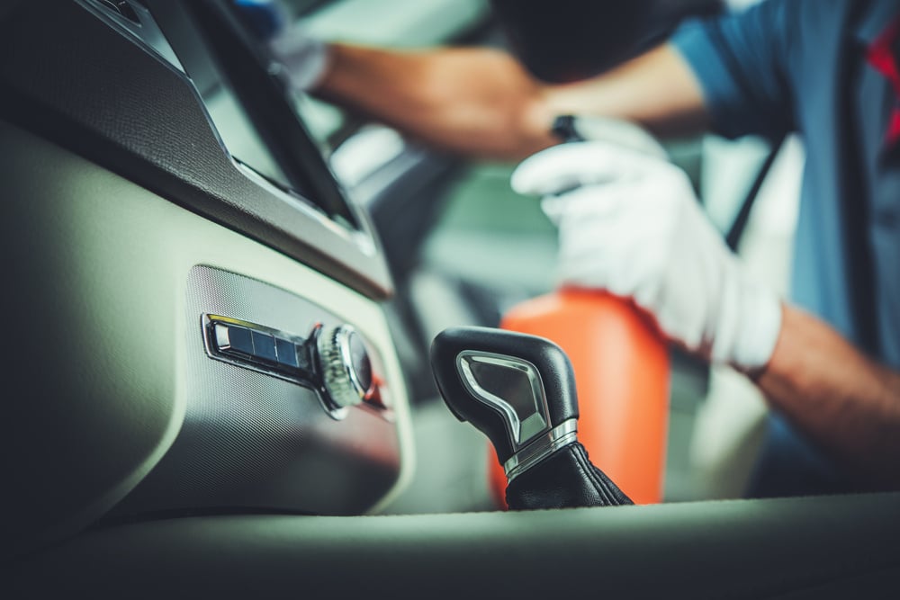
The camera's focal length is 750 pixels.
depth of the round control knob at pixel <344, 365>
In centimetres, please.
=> 45.3 cm.
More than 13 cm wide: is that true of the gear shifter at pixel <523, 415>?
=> No.
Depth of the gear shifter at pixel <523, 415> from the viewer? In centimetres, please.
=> Roughly 38.3 cm.
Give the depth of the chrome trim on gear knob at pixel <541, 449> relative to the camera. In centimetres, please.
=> That's 38.0 cm.
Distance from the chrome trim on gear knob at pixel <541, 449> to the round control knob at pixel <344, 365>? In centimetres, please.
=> Just about 13.7 cm.
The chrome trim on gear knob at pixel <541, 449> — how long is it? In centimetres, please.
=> 4.3 cm end to end.
